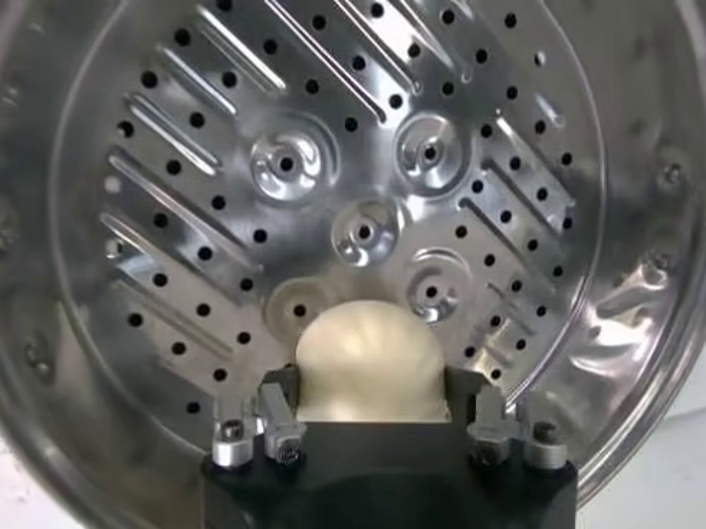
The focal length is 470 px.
The surface at x=544, y=357 and the surface at x=51, y=108: which of them is farther from the lens? -> The surface at x=544, y=357
Between the surface at x=397, y=496 and the surface at x=455, y=268, what's the distance? Roughly is fine. Spell it out. -> Six inches
Could you figure out which of the surface at x=455, y=268 and the surface at x=75, y=279 is farther away? -> The surface at x=455, y=268
